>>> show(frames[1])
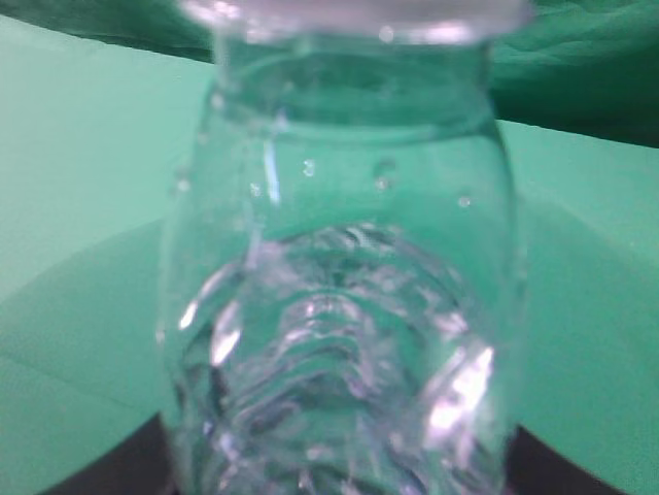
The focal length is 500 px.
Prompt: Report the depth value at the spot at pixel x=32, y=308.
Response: 22.8 cm

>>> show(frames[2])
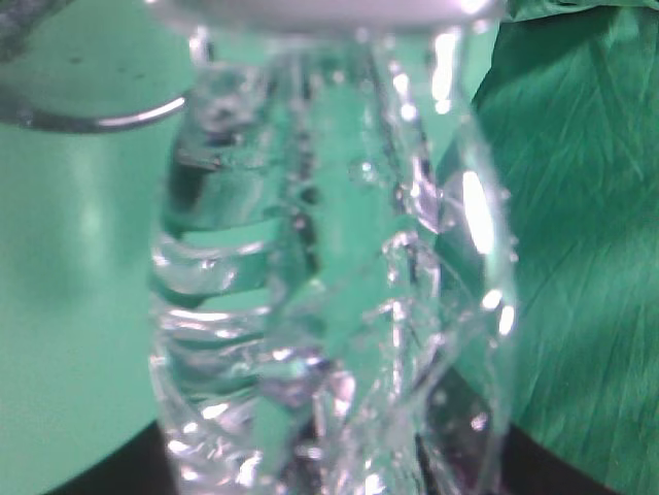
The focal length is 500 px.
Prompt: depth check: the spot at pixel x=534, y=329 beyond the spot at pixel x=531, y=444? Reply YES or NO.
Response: YES

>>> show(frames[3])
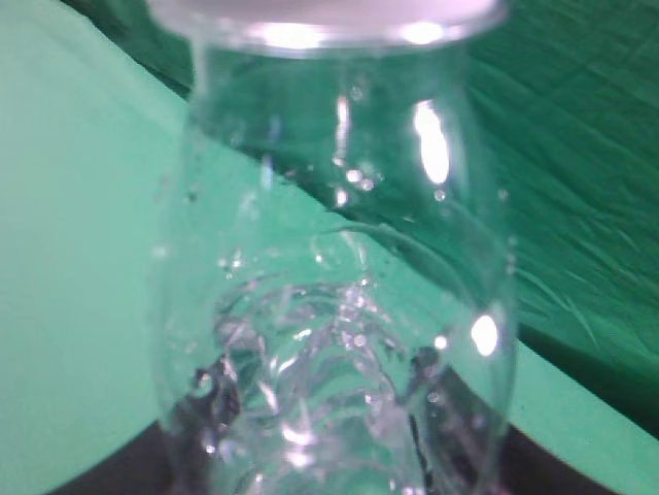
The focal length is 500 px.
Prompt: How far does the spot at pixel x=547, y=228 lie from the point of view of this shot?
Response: 40.8 cm

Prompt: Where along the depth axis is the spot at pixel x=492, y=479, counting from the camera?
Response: 6.8 cm

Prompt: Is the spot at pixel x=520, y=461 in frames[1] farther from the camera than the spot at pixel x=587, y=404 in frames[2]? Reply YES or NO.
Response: NO

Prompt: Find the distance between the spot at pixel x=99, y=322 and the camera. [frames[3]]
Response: 32.5 cm

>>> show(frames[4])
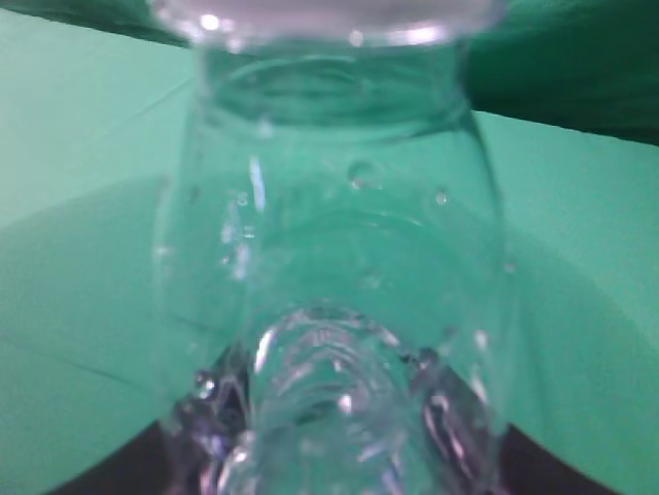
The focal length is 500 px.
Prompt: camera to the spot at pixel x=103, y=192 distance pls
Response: 31.9 cm

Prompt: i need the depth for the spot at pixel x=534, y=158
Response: 38.1 cm

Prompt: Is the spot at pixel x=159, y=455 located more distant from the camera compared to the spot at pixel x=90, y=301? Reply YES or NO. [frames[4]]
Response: NO

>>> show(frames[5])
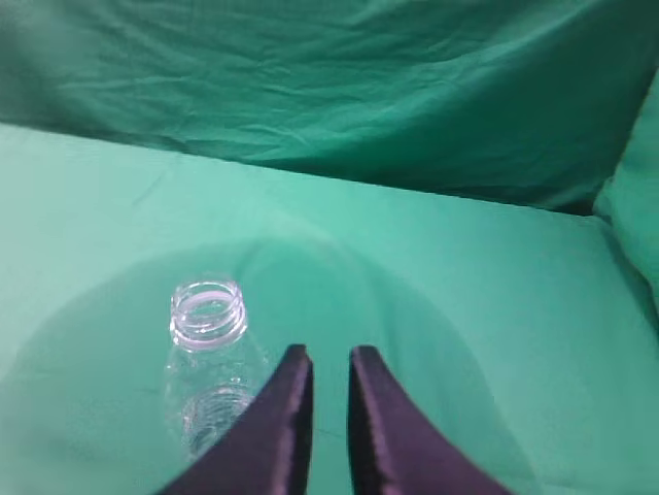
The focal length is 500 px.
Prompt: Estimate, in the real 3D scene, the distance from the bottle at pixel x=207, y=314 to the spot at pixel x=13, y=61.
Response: 64.3 cm

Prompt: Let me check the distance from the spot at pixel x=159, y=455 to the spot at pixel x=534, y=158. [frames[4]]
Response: 36.5 cm

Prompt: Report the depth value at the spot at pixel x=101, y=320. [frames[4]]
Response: 24.2 cm

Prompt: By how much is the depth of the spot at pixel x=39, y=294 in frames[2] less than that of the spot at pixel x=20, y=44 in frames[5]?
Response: 50.6 cm

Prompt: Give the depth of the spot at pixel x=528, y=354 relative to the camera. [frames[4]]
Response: 24.1 cm

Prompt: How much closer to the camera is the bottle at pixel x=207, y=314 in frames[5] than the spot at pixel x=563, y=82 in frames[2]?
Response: 27.8 cm

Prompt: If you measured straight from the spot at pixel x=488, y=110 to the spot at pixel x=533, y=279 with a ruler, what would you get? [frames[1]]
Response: 21.7 cm

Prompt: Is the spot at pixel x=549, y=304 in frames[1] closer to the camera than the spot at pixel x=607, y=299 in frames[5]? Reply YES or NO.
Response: YES

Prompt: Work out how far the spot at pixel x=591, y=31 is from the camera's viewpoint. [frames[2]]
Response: 50.7 cm

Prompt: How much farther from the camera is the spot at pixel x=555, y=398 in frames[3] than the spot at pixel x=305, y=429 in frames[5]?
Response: 30.7 cm

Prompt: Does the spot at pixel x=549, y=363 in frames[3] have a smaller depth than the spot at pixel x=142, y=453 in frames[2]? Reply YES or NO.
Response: NO

